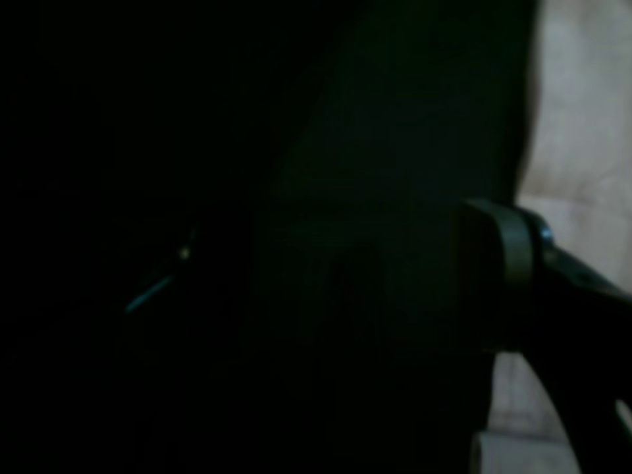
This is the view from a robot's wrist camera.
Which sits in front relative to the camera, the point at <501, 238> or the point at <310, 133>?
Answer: point at <501, 238>
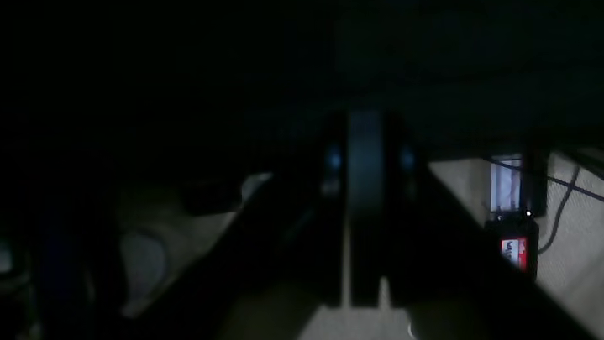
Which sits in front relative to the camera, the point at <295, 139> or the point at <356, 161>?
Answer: point at <356, 161>
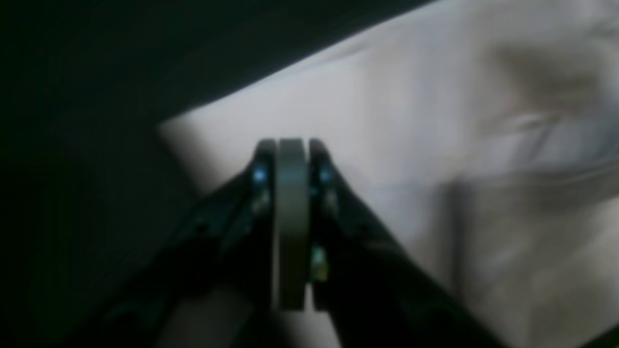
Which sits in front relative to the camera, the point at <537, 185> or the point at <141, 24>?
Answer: point at <141, 24>
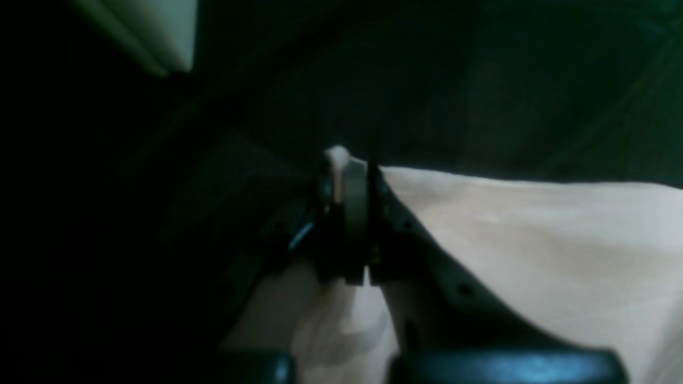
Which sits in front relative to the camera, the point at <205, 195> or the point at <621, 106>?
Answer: point at <205, 195>
